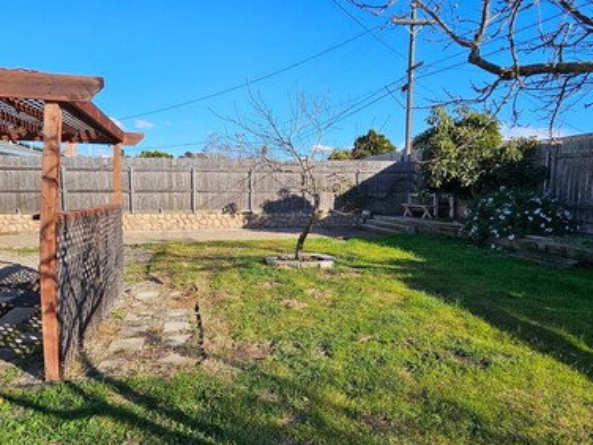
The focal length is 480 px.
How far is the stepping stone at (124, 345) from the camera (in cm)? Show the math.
Opposite edges: (109, 345), (144, 343)
True size ≈ 29.0 cm
Apparent size = √((144 − 109)² + (345 − 343)²) = 35 px
Distance from the camera = focal length × true size / apparent size = 480 × 29.0 / 35 = 397.7 cm
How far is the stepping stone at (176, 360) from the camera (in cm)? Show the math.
Opposite edges: (158, 359), (194, 359)
True size ≈ 27.0 cm
Apparent size = 194 − 158 = 36 px
Distance from the camera = focal length × true size / apparent size = 480 × 27.0 / 36 = 360.0 cm
